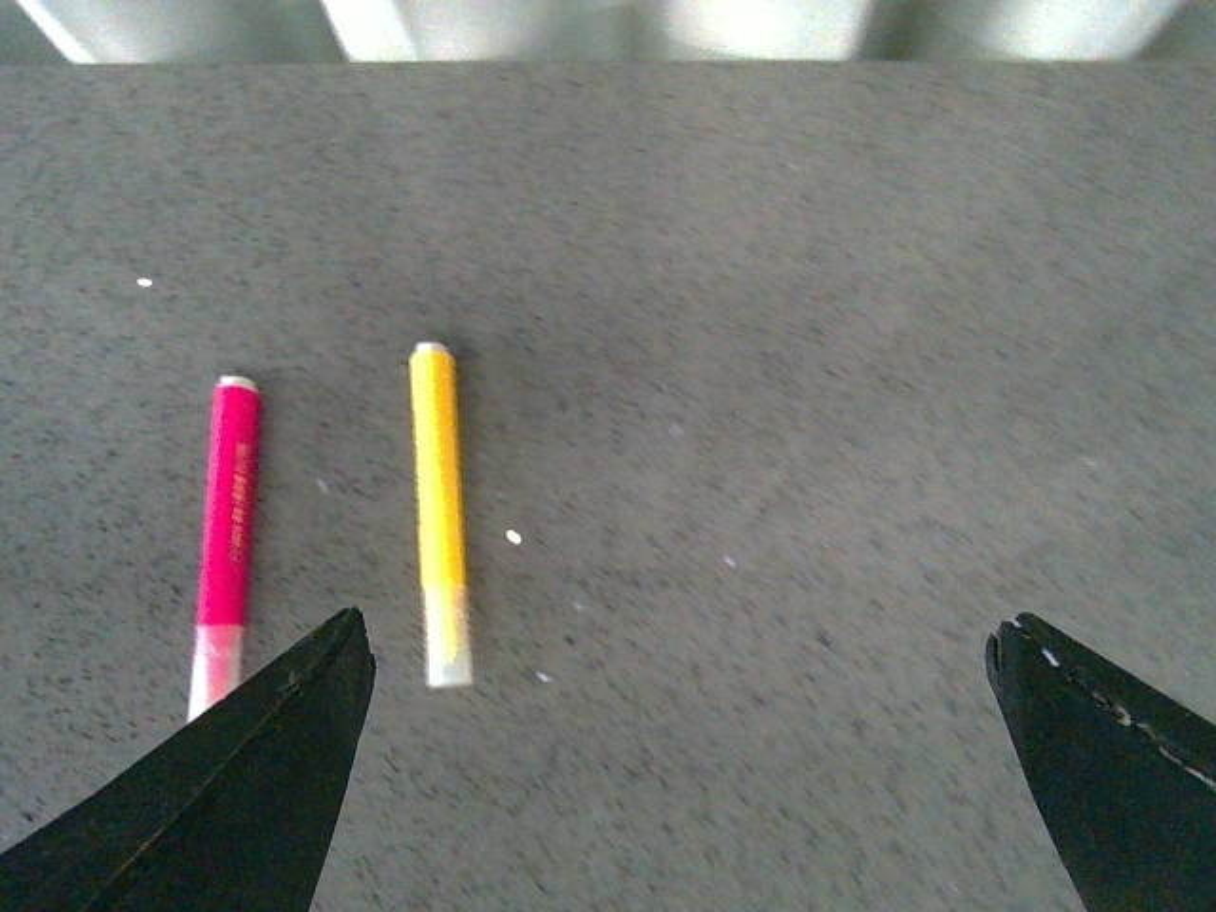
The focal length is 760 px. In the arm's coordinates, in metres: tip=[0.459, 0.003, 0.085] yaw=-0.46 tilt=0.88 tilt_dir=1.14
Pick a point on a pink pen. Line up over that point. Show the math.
Pink pen: pixel (238, 403)
Where the gripper would land: (645, 702)
Offset right in the picture ≈ -0.163 m
Offset up in the picture ≈ 0.111 m
Picture right, in the arm's axes = (cos(yaw), sin(yaw)) = (cos(-0.46), sin(-0.46)) = (0.896, -0.444)
Picture up, in the arm's axes = (-sin(yaw), cos(yaw)) = (0.444, 0.896)
Move = offset right * picture right + offset up * picture up = -0.163 * (0.896, -0.444) + 0.111 * (0.444, 0.896) = (-0.097, 0.172) m
Target = tip + move = (0.459, 0.003) + (-0.097, 0.172) = (0.362, 0.175) m
Distance to move = sqrt((-0.097)^2 + 0.172^2) = 0.197 m
Lined up before moving (within 0.02 m)? 0.197 >= 0.02, so no
